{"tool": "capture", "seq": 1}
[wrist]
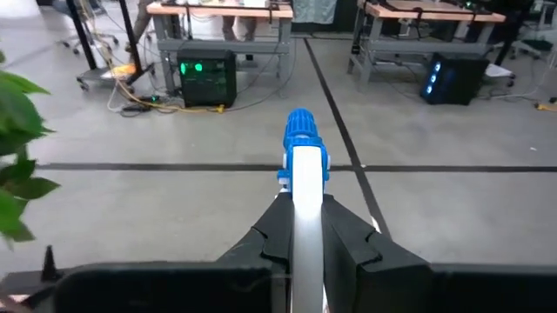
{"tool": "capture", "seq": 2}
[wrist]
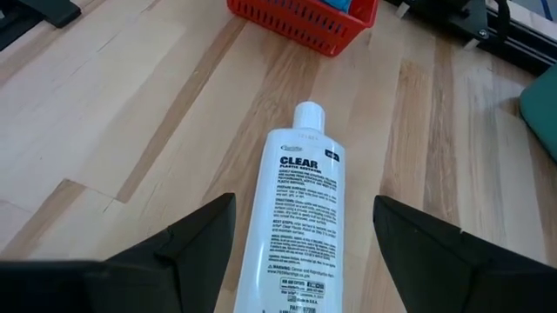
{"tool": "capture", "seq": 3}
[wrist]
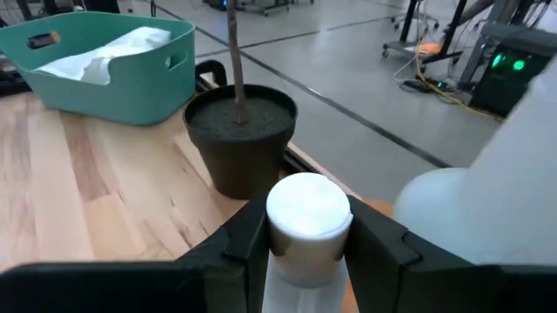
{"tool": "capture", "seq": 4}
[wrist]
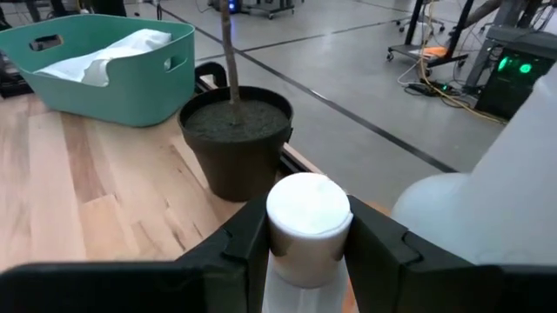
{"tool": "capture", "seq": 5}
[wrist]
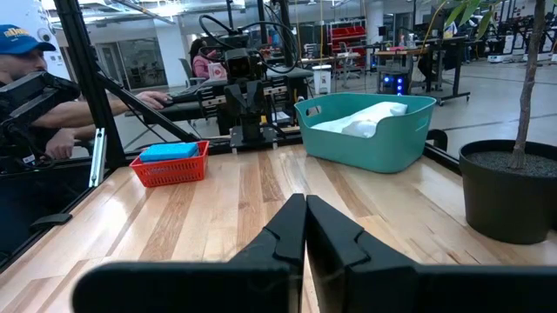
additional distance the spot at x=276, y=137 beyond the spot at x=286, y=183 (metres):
0.21
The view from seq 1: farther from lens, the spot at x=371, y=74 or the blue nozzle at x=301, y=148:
spot at x=371, y=74
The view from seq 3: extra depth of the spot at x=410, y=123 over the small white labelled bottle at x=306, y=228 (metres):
2.03
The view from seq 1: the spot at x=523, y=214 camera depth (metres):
1.84
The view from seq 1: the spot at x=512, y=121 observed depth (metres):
2.92
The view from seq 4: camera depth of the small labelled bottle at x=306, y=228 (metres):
0.08
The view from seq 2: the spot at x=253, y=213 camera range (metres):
0.19
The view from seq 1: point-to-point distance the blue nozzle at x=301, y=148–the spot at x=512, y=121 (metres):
3.74
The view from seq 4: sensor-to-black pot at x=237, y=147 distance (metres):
0.26
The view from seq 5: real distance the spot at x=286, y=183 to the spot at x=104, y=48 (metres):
4.94
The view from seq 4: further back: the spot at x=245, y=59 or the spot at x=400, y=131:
spot at x=245, y=59
